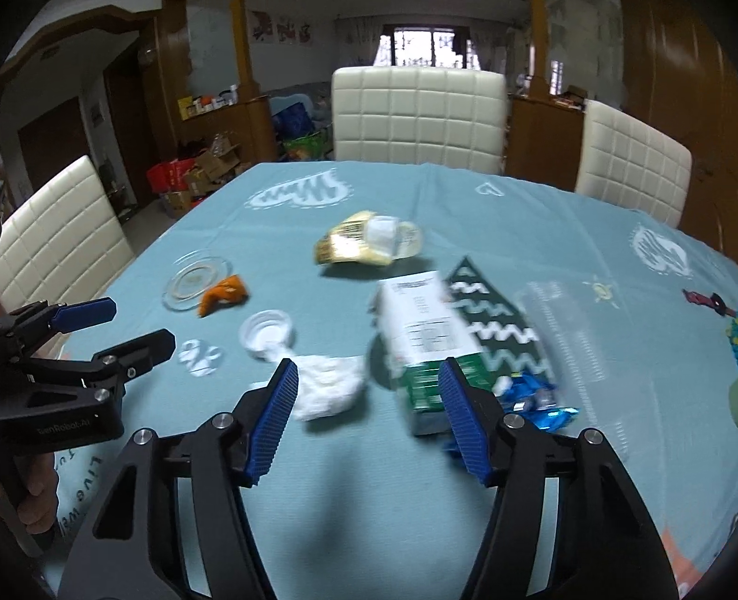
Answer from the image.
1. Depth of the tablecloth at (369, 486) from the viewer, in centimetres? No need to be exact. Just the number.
14
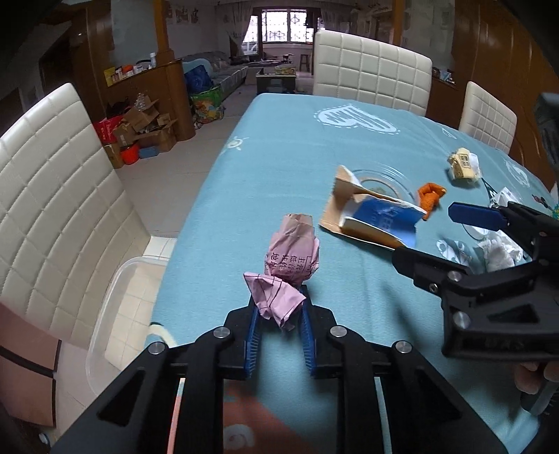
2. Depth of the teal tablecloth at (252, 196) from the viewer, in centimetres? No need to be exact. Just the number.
20
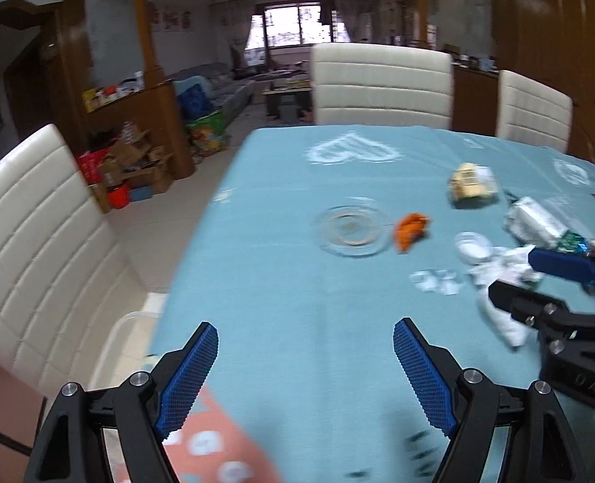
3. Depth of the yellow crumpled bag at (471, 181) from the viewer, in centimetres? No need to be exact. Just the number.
30
